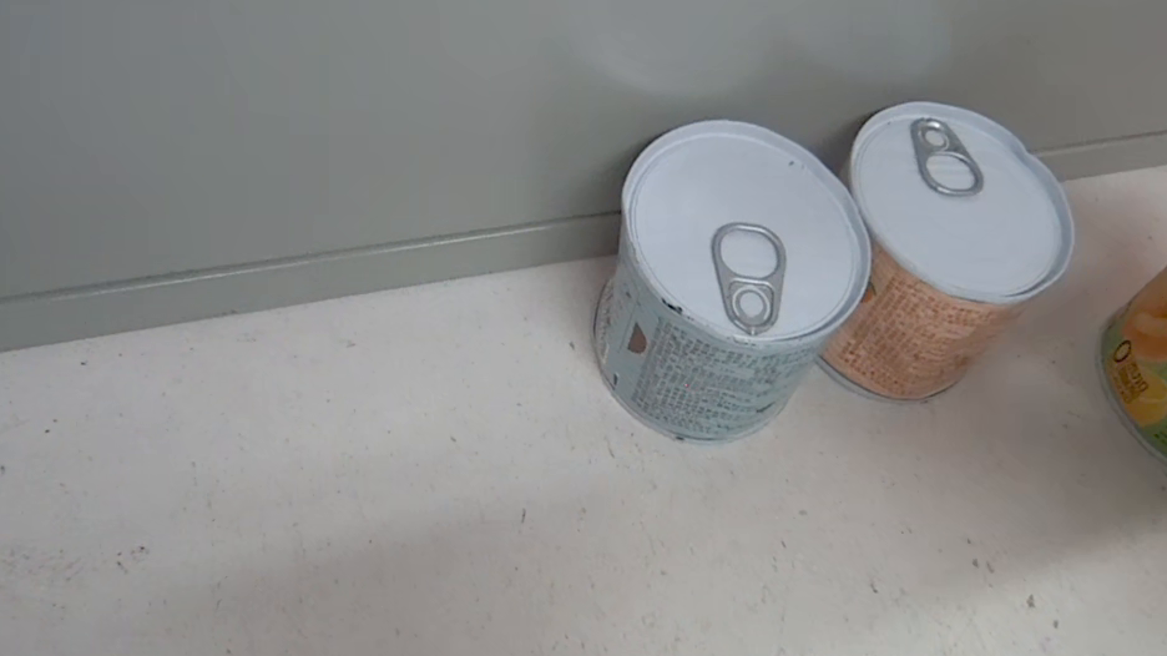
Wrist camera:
Would a 40 mm slot accommodate the grey can at pixel (x=743, y=262) widthwise? Answer: no
what is distance between the brown-labelled can at pixel (x=968, y=216) and the grey can at pixel (x=743, y=262) Answer: 79 mm
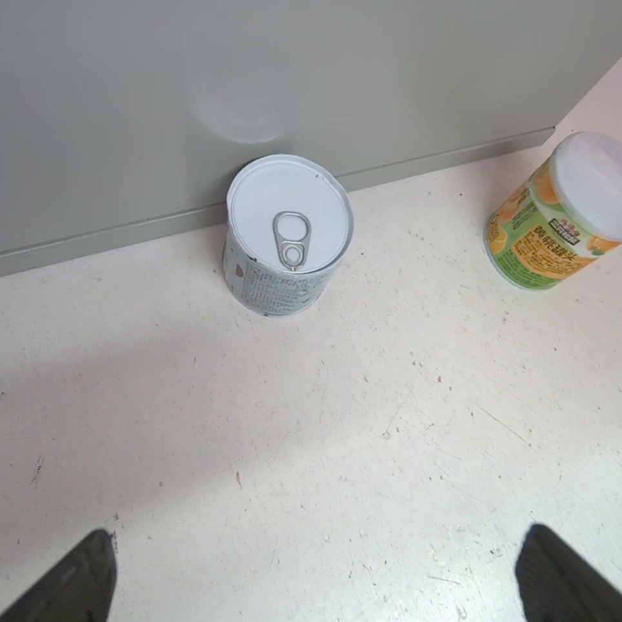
Would a 99 mm slot accommodate the white-grey can widthwise? Answer: yes
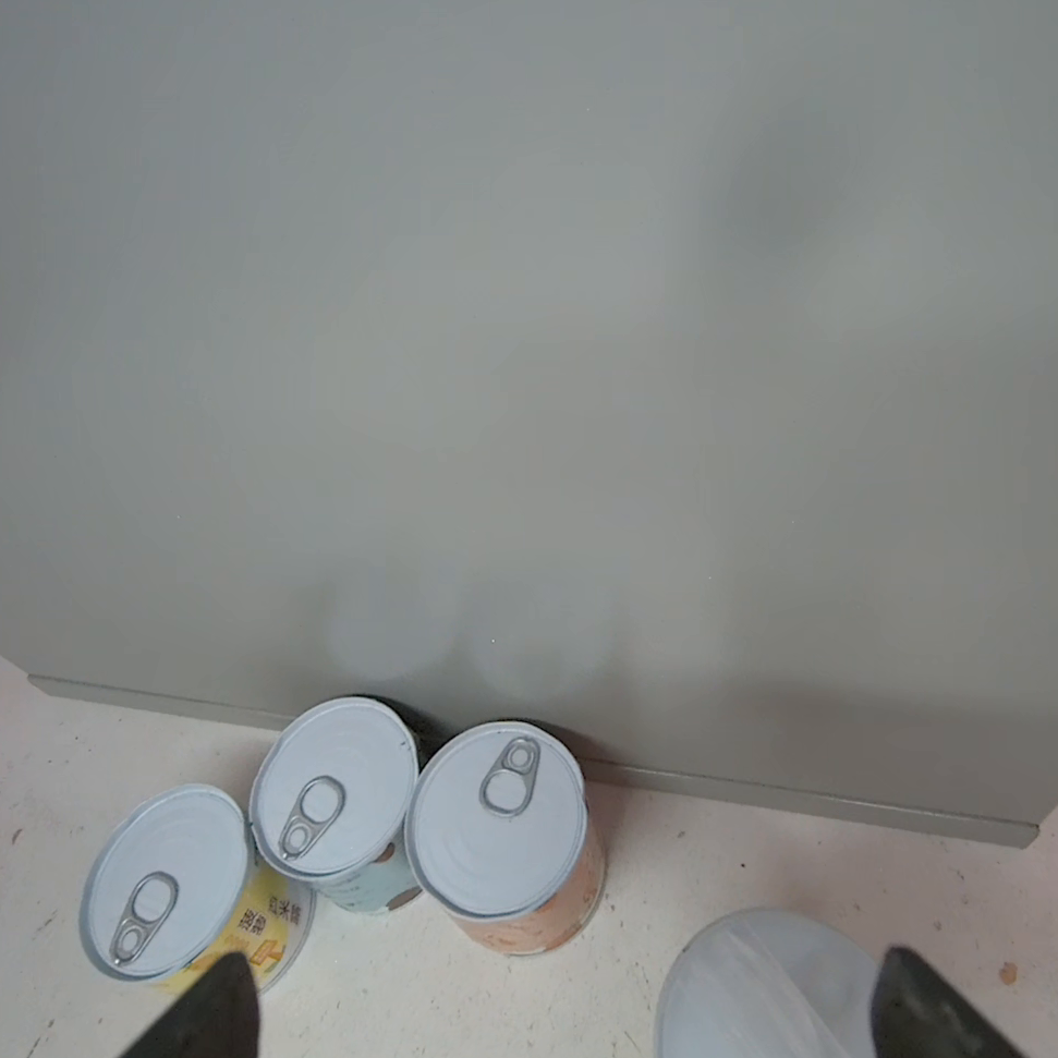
Would a 110 mm slot accommodate the can at pixel (x=503, y=844) widthwise? Answer: yes
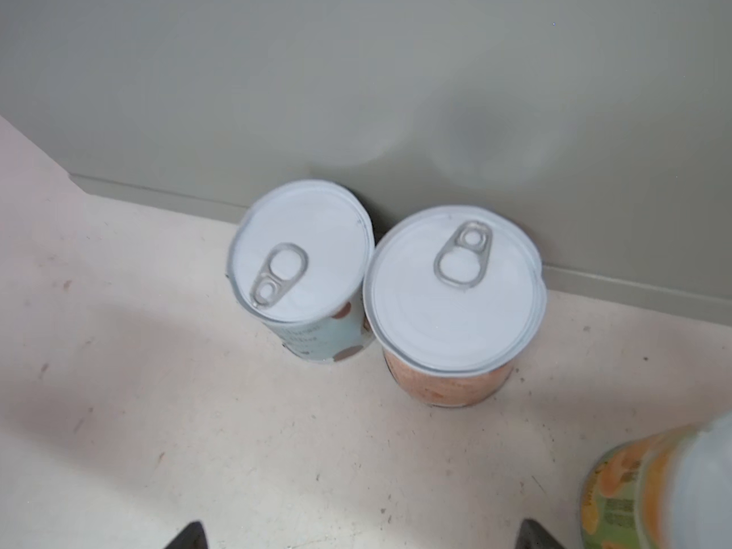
Would a 40 mm slot accommodate the white lid at pixel (x=454, y=329) widthwise? Answer: no
